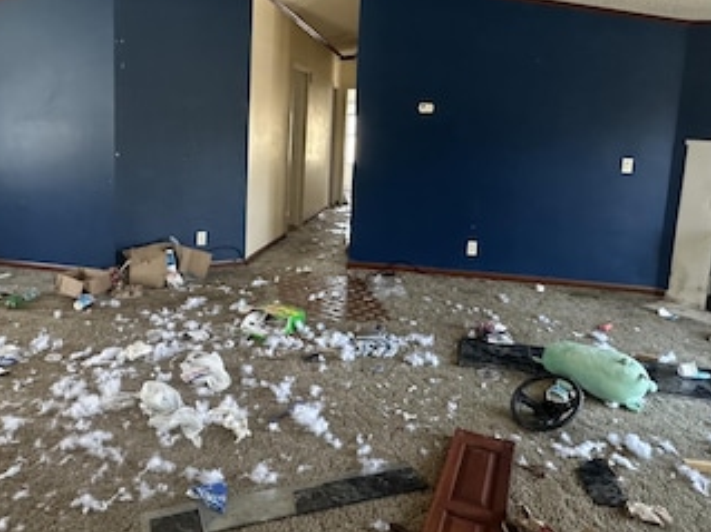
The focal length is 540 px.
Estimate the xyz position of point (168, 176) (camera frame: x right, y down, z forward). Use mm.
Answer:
(-1545, -747, 4241)

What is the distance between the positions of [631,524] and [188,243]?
141 inches

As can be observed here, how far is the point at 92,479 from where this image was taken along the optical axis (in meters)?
1.88

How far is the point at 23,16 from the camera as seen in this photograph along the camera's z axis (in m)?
3.98

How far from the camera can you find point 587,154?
4.45 meters

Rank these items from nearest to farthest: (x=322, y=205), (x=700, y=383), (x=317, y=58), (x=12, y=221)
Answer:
1. (x=700, y=383)
2. (x=12, y=221)
3. (x=317, y=58)
4. (x=322, y=205)

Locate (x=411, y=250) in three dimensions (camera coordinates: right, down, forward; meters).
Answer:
(0.45, -0.17, 4.69)

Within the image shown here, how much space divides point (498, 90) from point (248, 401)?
323cm

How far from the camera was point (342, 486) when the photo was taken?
1.94m

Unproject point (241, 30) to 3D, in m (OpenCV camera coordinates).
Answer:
(-0.94, -1.94, 4.15)

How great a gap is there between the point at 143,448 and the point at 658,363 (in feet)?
8.87

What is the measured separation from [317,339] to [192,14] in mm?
2768

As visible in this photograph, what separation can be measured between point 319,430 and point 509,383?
1.07m

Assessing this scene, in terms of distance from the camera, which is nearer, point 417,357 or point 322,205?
point 417,357

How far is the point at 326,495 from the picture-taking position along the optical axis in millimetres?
1885

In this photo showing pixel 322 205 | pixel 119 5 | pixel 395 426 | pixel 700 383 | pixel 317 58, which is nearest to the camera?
pixel 395 426

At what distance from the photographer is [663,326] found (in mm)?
3852

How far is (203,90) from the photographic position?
13.7 ft

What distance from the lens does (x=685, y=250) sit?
4.39m

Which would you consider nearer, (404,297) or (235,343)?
(235,343)

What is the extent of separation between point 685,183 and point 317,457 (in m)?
3.76

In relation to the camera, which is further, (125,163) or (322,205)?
(322,205)

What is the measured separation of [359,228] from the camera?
462cm
